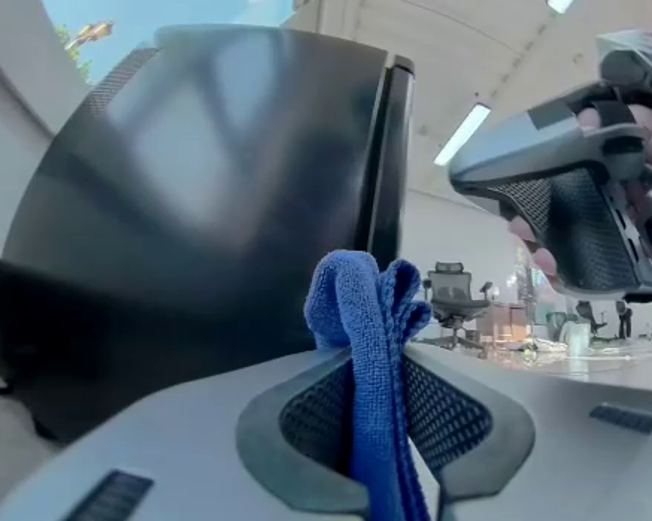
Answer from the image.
> depth of the cloth at pixel 366,348
Measure in centimetres.
8.5 cm.
> If I'm looking through this camera, how far away is pixel 357,266? Measure in centimetres.
9.7 cm.
> Give me the direct distance from the cloth at pixel 366,348 to pixel 402,100. Measure in centimetres.
23.7 cm.
> In this image, which is closer: pixel 439,69 or pixel 485,248?
Pixel 439,69.
> From the camera, how far is pixel 494,103? Measure in centimetres.
191.1 cm.
